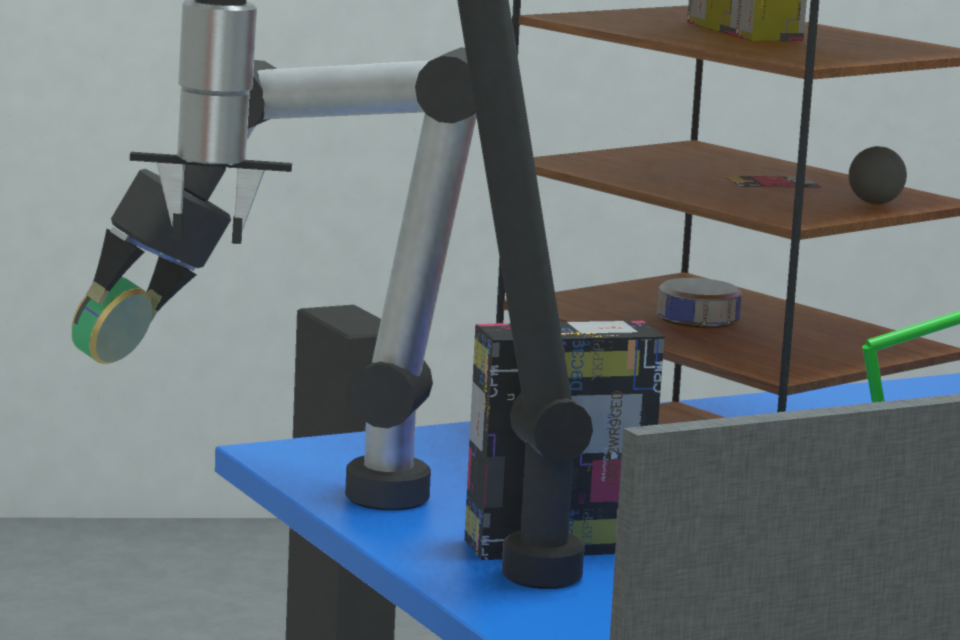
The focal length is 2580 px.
Q: Tell me how wide the ball at (877,175) is.
A: approx. 0.06 m
Q: Tell me how wide the can at (699,303) is.
A: approx. 0.08 m
Q: How far off is the can at (699,303) from whoever took this picture?
A: approx. 2.62 m
